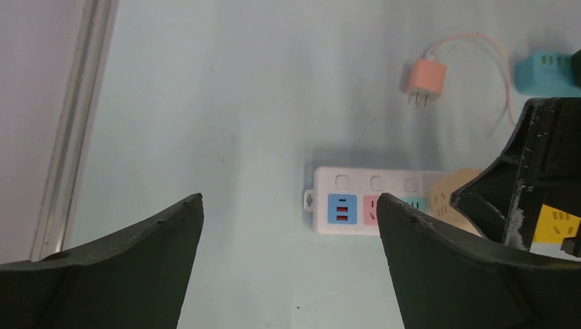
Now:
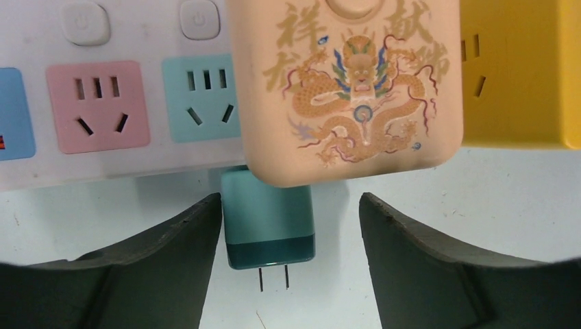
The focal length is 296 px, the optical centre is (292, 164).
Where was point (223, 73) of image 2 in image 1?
[417, 203]
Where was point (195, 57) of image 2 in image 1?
[409, 197]
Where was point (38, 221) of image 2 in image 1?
[330, 249]
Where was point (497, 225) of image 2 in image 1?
hidden
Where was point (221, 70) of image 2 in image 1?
[417, 202]
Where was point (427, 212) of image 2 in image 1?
hidden
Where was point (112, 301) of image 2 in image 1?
on the gripper
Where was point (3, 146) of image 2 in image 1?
[347, 219]
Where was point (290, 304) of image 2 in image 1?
hidden
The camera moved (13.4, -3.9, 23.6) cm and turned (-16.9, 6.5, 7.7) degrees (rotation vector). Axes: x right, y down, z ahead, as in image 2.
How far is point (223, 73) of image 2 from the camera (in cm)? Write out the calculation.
Match in image 1: (417, 203)
Lens distortion: small
Corrected for the turn = (417, 203) rotated by (16.9, -6.5, -7.7) degrees = (378, 101)
Shift in x = 378 - 223 = 155 px
Pixels from centre = 378 - 292 = 86 px
Depth = (focal length * move right - pixels from centre * move ahead) / shift = (296 * 13.4 - 86 * 23.6) / 155 = (3966.4 - 2029.6) / 155 = 1936.8 / 155 = 12.5 cm
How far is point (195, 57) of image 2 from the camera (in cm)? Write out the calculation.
Match in image 1: (409, 197)
Lens distortion: small
Corrected for the turn = (409, 197) rotated by (16.9, -6.5, -7.7) degrees = (371, 96)
Shift in x = 371 - 195 = 176 px
Pixels from centre = 371 - 292 = 79 px
Depth = (focal length * move right - pixels from centre * move ahead) / shift = (296 * 13.4 - 79 * 23.6) / 176 = (3966.4 - 1864.4) / 176 = 2102 / 176 = 11.9 cm
